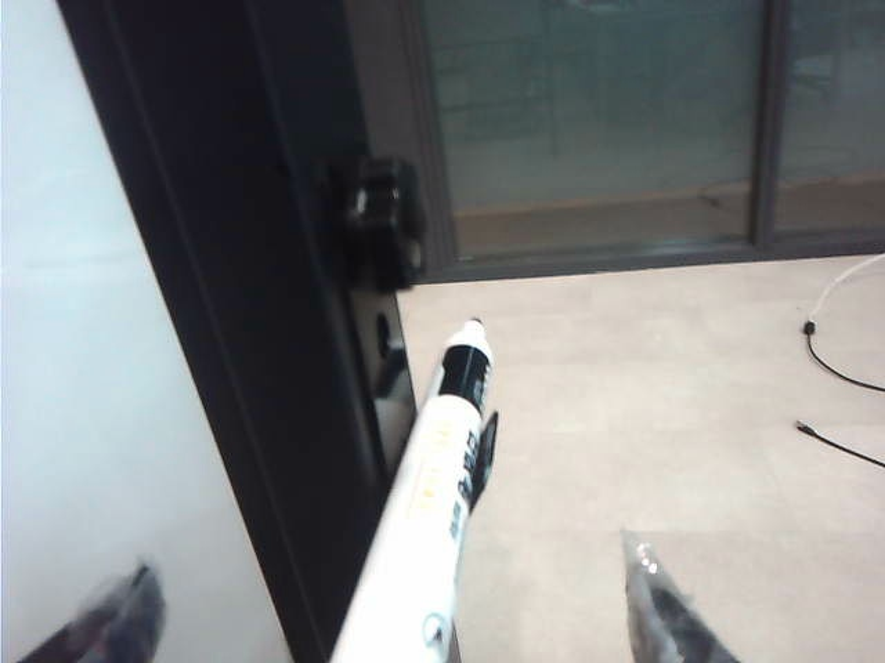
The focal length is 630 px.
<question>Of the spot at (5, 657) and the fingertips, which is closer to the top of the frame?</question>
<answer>The fingertips are closer to the top edge than the spot at (5, 657).</answer>
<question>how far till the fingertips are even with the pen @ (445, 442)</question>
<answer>The pen @ (445, 442) is 0.031 m ahead.</answer>
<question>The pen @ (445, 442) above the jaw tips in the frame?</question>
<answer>Yes.</answer>
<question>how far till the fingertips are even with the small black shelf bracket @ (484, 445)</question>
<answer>The small black shelf bracket @ (484, 445) is 0.035 m ahead.</answer>
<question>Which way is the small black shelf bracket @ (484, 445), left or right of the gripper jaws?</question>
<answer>From what I can see, right.</answer>
